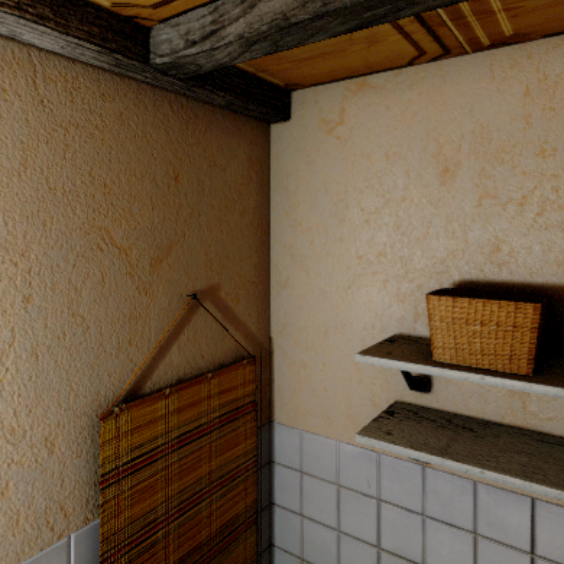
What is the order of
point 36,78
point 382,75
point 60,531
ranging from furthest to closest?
point 382,75
point 60,531
point 36,78

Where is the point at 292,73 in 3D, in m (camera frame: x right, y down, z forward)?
(0.04, -0.81, 1.70)

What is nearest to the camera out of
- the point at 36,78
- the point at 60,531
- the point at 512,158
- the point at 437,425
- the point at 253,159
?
the point at 36,78

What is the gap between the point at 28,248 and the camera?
117cm

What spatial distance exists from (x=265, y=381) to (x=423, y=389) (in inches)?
27.3

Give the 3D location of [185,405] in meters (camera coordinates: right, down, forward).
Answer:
(-0.34, 0.42, 1.66)

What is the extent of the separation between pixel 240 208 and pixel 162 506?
43.3 inches

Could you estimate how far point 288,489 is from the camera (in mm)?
2143

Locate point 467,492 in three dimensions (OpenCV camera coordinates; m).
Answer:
(0.64, 0.71, 1.71)

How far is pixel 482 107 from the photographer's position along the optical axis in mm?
1535

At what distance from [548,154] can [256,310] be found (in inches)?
48.2

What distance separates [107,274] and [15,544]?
0.72m

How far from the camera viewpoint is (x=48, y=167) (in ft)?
3.92

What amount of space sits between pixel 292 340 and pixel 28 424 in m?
1.09

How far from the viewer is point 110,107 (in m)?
1.33

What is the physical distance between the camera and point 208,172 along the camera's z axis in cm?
171

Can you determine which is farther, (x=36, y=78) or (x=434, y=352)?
(x=434, y=352)

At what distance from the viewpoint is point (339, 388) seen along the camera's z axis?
1.95m

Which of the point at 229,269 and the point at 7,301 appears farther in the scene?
the point at 229,269

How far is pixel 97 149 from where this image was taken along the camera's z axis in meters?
1.31

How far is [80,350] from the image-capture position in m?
1.33

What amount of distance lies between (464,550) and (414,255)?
103 cm

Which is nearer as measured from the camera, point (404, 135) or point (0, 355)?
point (0, 355)
